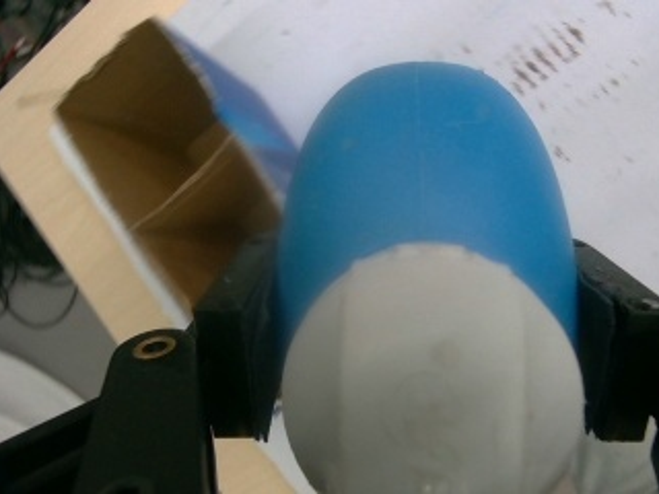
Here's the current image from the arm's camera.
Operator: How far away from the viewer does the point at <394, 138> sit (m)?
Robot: It's about 0.082 m away.
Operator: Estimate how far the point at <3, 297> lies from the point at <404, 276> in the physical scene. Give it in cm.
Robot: 163.5 cm or so.
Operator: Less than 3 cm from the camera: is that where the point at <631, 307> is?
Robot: No
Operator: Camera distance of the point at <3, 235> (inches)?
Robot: Depth: 50.8 in.
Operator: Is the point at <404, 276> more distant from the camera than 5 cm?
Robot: Yes
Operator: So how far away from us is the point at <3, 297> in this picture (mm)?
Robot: It's roughly 1384 mm from the lens.
